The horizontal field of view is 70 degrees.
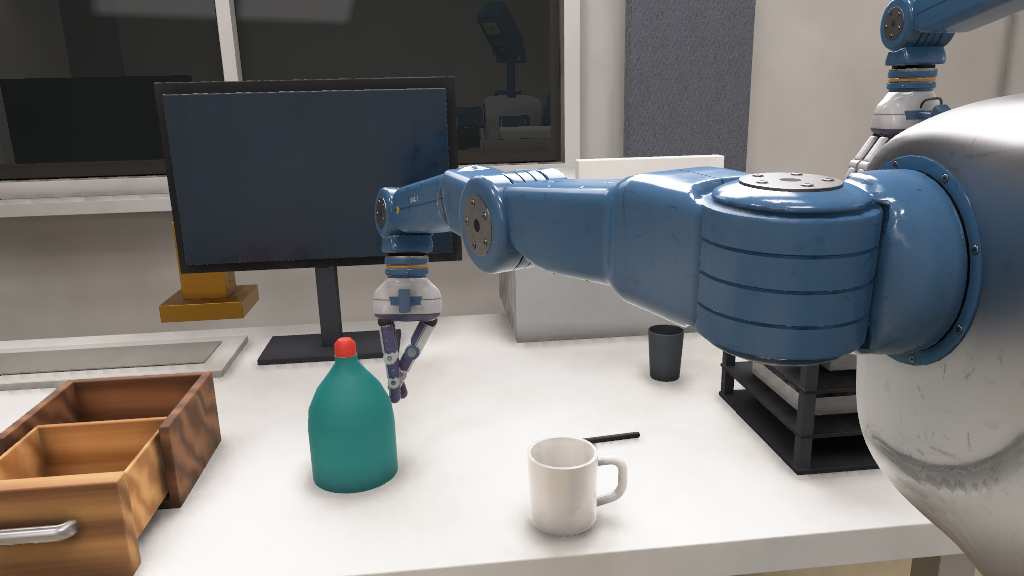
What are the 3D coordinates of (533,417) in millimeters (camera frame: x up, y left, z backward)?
(-197, -33, -1107)

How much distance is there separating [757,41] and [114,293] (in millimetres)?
2025

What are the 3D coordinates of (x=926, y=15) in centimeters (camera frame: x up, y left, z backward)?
(34.2, -52.0, -91.2)

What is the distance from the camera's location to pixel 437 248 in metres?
1.366

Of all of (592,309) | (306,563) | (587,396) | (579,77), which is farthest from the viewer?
(579,77)

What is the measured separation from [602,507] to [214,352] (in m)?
0.866

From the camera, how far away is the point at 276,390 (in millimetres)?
1234

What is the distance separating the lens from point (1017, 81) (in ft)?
7.239

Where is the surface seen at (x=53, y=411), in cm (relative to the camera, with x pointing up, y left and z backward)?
(-16.1, 59.6, -94.6)

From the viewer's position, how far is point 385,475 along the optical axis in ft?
3.039

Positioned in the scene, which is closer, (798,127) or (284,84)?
(284,84)

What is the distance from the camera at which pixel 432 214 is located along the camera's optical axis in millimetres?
827

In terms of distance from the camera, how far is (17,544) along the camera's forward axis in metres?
0.715

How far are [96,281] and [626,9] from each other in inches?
66.93

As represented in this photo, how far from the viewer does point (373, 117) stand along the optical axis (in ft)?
4.244

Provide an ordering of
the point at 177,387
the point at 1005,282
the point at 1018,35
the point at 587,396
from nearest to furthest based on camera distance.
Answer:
the point at 1005,282 → the point at 177,387 → the point at 587,396 → the point at 1018,35

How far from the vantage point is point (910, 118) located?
3.199ft

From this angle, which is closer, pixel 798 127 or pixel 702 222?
pixel 702 222

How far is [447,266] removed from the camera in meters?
2.213

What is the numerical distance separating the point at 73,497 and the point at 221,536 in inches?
6.40

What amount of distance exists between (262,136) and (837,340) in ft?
3.659

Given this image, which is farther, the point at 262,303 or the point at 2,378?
the point at 262,303

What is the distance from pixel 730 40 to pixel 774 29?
22.1cm
